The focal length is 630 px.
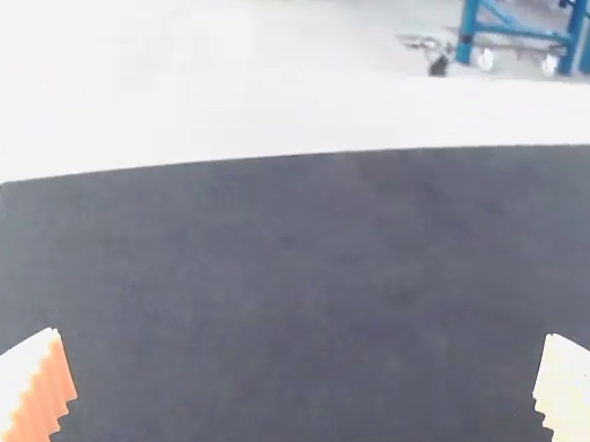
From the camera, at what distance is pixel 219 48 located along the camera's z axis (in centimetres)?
283.8

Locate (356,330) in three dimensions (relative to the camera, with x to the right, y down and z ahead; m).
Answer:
(0.057, 0.101, 0.569)

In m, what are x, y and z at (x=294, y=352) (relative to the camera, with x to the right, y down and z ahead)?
(-0.001, 0.116, 0.544)

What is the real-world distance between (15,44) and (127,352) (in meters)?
2.912

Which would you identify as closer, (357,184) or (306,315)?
(306,315)

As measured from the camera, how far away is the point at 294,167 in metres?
0.771

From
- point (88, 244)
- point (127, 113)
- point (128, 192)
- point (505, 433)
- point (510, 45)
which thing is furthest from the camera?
point (510, 45)

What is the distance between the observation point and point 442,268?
0.644 meters

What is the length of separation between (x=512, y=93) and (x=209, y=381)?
0.783 meters

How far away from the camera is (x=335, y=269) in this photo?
2.077 feet

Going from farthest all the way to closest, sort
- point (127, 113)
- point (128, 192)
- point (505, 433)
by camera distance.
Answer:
point (127, 113) > point (128, 192) > point (505, 433)

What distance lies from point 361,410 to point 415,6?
11.478 ft

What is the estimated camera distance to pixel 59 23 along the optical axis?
310.0cm

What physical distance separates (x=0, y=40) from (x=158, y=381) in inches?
121.28

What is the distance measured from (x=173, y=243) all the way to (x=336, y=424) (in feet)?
0.881

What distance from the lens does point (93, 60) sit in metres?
2.700

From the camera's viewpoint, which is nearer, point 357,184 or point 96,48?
point 357,184

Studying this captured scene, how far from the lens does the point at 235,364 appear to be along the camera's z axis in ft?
1.735

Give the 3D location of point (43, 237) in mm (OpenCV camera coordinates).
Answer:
(-279, 16, 641)

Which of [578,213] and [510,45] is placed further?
[510,45]

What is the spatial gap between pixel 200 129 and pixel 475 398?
20.52 inches

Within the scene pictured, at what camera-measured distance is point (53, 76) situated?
2570 mm

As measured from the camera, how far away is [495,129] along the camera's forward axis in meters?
0.911
